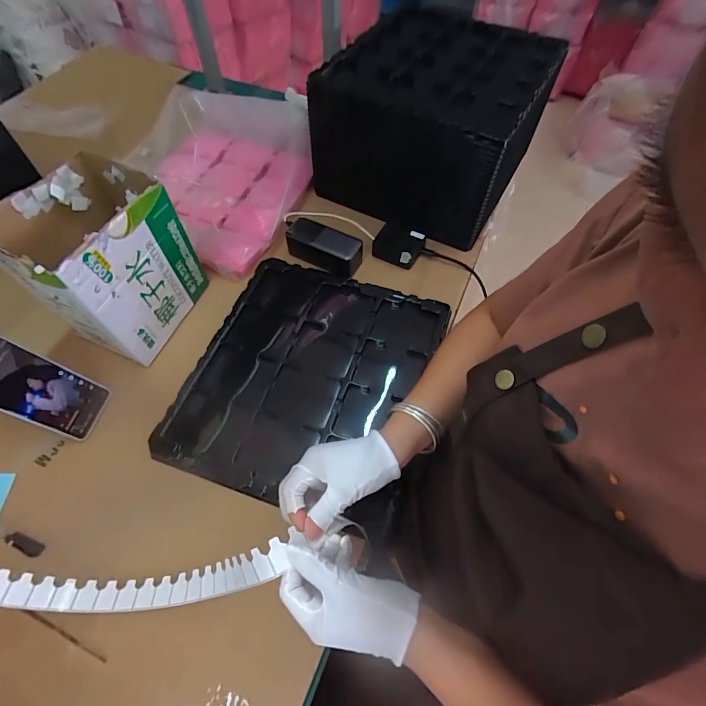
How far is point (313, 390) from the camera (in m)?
0.575
